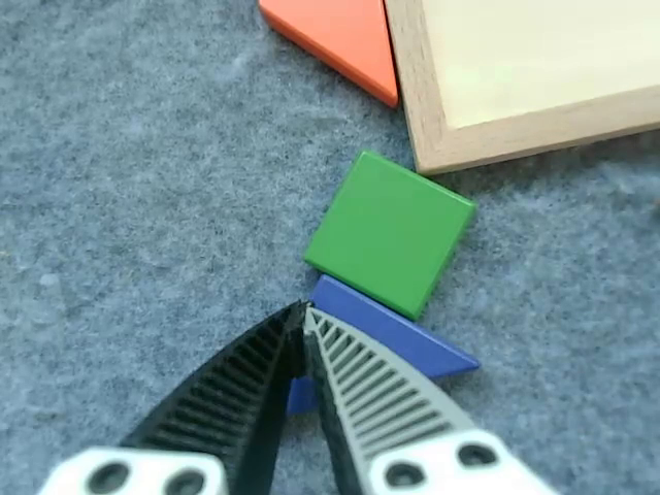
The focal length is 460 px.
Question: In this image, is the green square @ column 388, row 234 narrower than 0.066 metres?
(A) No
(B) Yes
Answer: (B)

